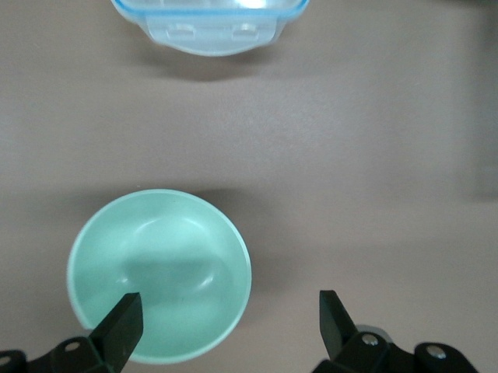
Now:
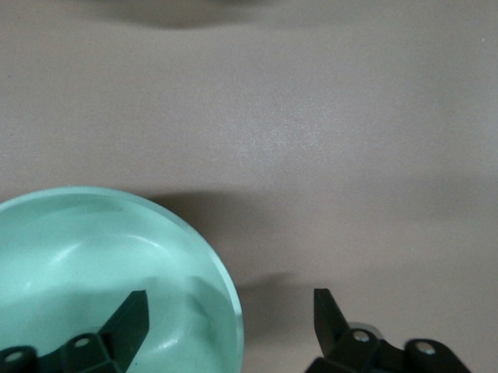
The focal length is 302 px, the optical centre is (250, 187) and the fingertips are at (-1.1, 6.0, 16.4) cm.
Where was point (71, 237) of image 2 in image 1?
[143, 218]
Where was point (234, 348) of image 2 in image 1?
[243, 295]
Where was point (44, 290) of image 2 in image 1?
[125, 251]
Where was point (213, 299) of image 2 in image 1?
[233, 260]
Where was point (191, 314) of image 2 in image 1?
[217, 269]
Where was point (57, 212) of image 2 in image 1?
[136, 203]
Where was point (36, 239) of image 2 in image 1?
[124, 218]
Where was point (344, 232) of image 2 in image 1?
[319, 217]
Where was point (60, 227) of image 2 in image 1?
[137, 212]
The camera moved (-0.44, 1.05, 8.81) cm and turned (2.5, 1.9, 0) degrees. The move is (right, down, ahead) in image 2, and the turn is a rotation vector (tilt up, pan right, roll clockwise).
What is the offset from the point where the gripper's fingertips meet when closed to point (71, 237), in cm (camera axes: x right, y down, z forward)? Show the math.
In image 1: (143, 218)
Lens distortion: small
Corrected for the turn = (143, 218) rotated by (-2.5, -1.9, 0) degrees = (131, 232)
Parallax in x = 131 − 71 = 60 px
Pixels from centre = 131 − 250 = -119 px
Depth = (focal length × move right − pixels from centre × move ahead) ÷ parallax = (302 × (-0.44) − (-119) × 8.81) ÷ 60 = (-132.88 − (-1048.39)) ÷ 60 = 915.51 ÷ 60 = 15.3 cm
Right of the camera = (x − centre x) × depth ÷ focal length = (71 − 250) × 15.3 ÷ 302 = -9.1 cm
Down from the camera = (y − centre y) × depth ÷ focal length = (237 − 187) × 15.3 ÷ 302 = 2.5 cm
Offset = (right, down, depth) − fingertips = (-9.1, 2.5, 15.3) − (-1.1, 6.0, 16.4) = (-8.0, -3.5, -1.1) cm
Is that point where the fingertips would close? no
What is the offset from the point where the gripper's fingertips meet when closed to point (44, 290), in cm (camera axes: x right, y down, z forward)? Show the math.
In image 1: (125, 251)
Lens distortion: small
Corrected for the turn = (125, 251) rotated by (-2.5, -1.9, 0) degrees = (112, 266)
Parallax in x = 112 − 44 = 68 px
Pixels from centre = 112 − 250 = -138 px
Depth = (focal length × move right − pixels from centre × move ahead) ÷ parallax = (302 × (-0.44) − (-138) × 8.81) ÷ 68 = (-132.88 − (-1215.78)) ÷ 68 = 1082.9 ÷ 68 = 15.9 cm
Right of the camera ≈ -11.0 cm
Down from the camera ≈ 5.5 cm
Offset = (right, down, depth) − fingertips = (-11.0, 5.5, 15.9) − (-1.1, 6.0, 16.4) = (-9.9, -0.5, -0.5) cm
Is that point where the fingertips would close? no
